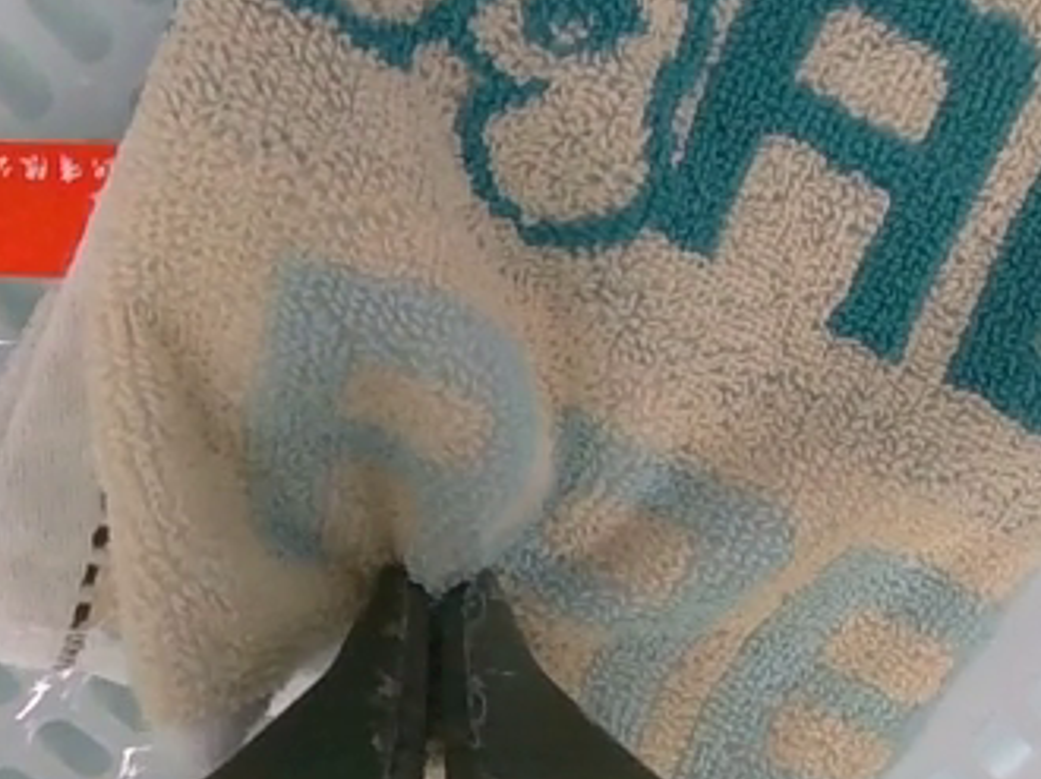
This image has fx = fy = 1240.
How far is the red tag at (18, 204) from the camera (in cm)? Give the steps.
Physical size: about 1.5 cm
Edge pixels: (18, 140), (18, 275)
Apparent size = 275 - 140 = 135 px
Depth = focal length * physical size / apparent size = 1240 * 1.5 / 135 = 13.8 cm
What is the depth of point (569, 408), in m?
0.144
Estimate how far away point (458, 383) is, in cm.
13.5
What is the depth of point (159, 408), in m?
0.129
